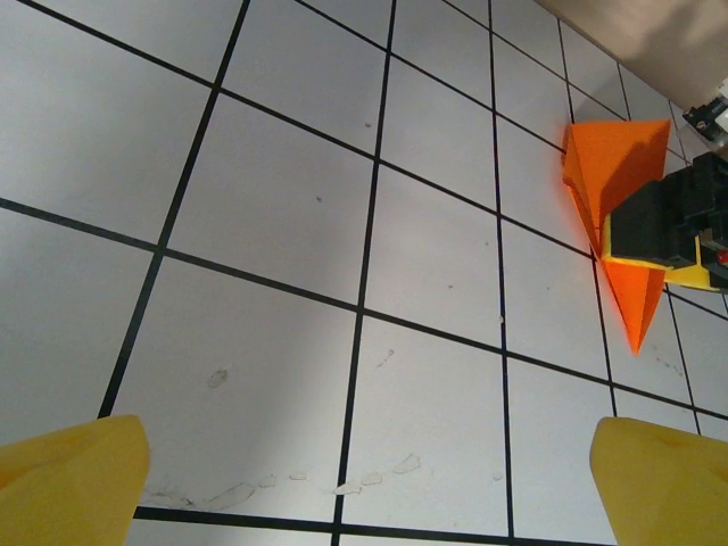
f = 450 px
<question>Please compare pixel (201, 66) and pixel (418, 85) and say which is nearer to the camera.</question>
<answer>pixel (201, 66)</answer>
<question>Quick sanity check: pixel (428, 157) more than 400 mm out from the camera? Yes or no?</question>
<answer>No.</answer>
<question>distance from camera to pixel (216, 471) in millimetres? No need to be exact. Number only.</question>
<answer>176</answer>
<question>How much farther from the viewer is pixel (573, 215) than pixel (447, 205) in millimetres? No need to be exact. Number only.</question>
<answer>69</answer>
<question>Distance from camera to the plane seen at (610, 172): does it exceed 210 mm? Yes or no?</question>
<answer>Yes.</answer>
